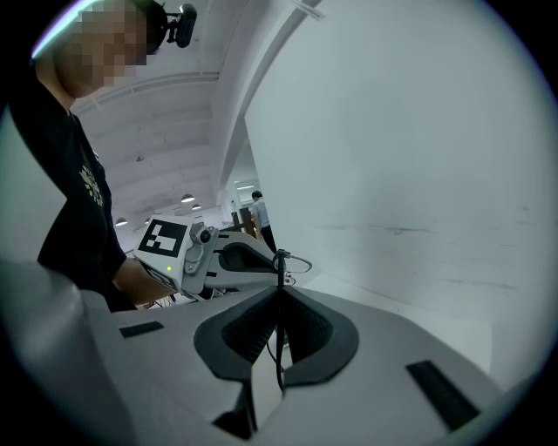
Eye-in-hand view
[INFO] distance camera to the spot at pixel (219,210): 520 centimeters
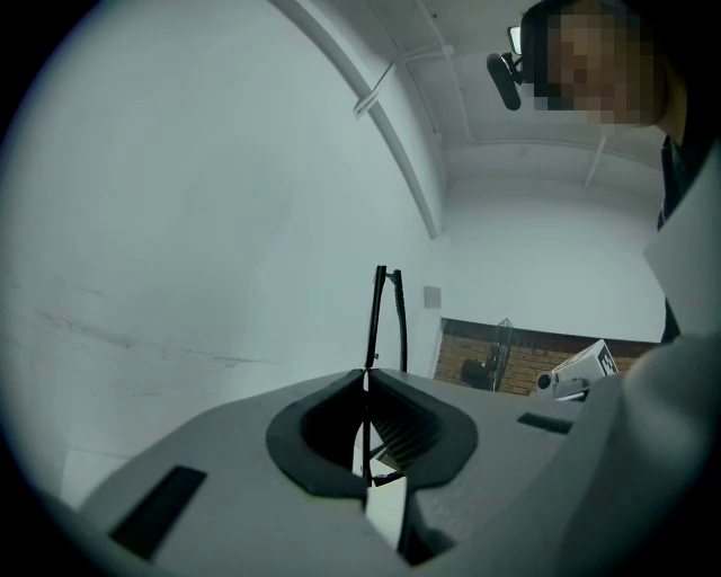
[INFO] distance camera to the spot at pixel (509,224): 134 centimeters
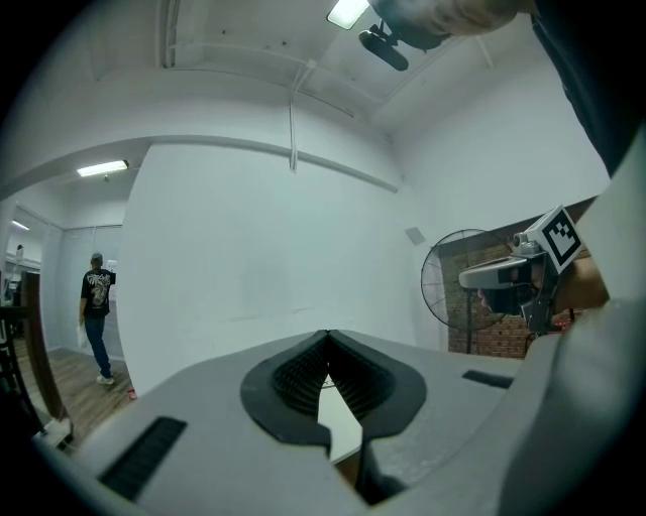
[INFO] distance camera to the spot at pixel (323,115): 123 centimeters
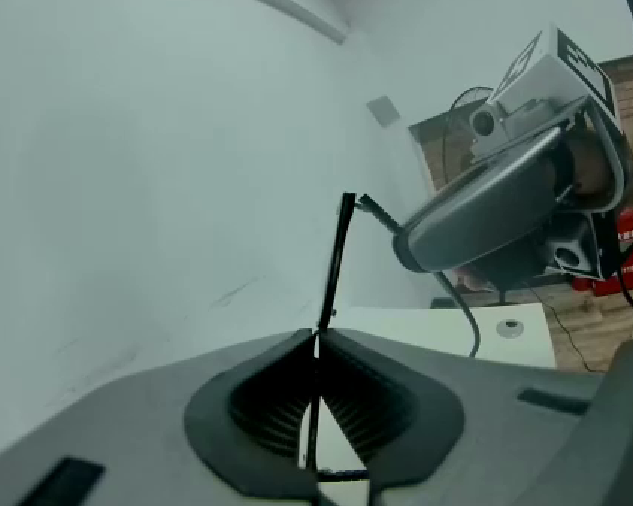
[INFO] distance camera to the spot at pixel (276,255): 60 centimeters
